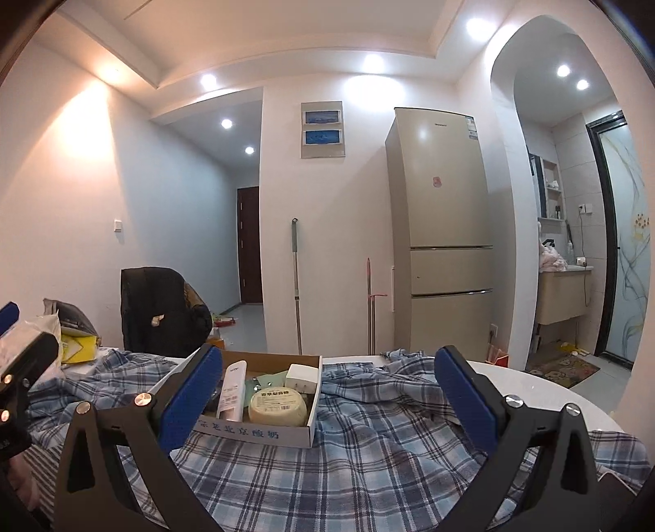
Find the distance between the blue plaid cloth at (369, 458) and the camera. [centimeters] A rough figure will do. approx. 22 centimeters
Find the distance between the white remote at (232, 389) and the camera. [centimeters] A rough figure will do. approx. 32 centimeters
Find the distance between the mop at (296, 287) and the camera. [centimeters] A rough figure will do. approx. 174 centimeters
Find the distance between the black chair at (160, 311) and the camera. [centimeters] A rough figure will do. approx. 129 centimeters
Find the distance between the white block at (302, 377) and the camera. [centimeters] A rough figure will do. approx. 34 centimeters
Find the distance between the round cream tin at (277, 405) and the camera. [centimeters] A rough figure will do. approx. 26 centimeters
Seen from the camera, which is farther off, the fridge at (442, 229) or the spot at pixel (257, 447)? the fridge at (442, 229)
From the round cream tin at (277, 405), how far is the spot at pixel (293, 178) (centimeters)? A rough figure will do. approx. 169 centimeters
